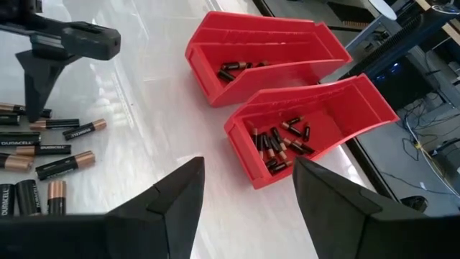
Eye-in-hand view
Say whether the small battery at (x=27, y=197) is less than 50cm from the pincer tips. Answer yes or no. Yes
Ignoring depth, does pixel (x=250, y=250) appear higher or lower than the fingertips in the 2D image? In the 2D image, pixel (x=250, y=250) appears lower than the fingertips.
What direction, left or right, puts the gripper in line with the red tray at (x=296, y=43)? The red tray at (x=296, y=43)? right.
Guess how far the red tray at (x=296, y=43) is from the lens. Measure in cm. Roughly 47.8cm.
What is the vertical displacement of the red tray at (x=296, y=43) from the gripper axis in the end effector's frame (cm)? About 5.0cm up.
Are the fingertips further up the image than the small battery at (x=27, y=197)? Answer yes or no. Yes.
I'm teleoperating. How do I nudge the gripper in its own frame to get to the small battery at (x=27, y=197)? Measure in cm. You'd move 18.5cm left, 7.2cm down and 7.1cm forward.
